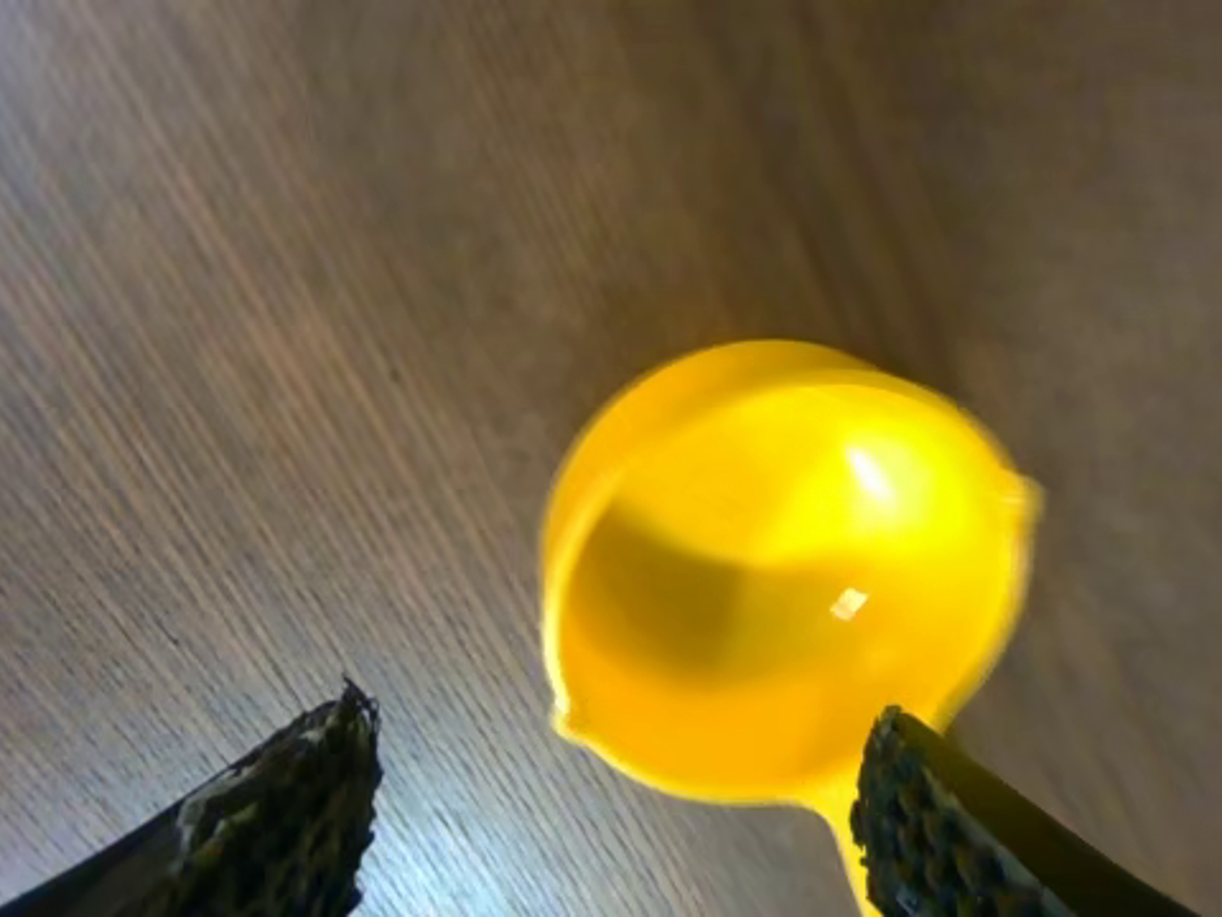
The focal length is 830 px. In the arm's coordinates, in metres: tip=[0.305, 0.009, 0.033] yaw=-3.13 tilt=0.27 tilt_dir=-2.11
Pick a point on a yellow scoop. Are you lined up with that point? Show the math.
Yellow scoop: pixel (793, 508)
Spot straight below the gripper: (600, 649)
Error right in the picture ≈ 0.032 m
Error up in the picture ≈ 0.018 m
Picture right, in the arm's axes = (cos(yaw), sin(yaw)) = (cos(-3.13), sin(-3.13)) = (-1.000, -0.012)
Picture up, in the arm's axes = (-sin(yaw), cos(yaw)) = (0.012, -1.000)
Move = error right * picture right + error up * picture up = 0.032 * (-1.000, -0.012) + 0.018 * (0.012, -1.000) = (-0.032, -0.018) m
Target = tip + move = (0.305, 0.009) + (-0.032, -0.018) = (0.273, -0.009) m
Distance to move = sqrt((-0.032)^2 + (-0.018)^2) = 0.037 m
Lined up (within 0.02 m)? 0.037 >= 0.02, so no
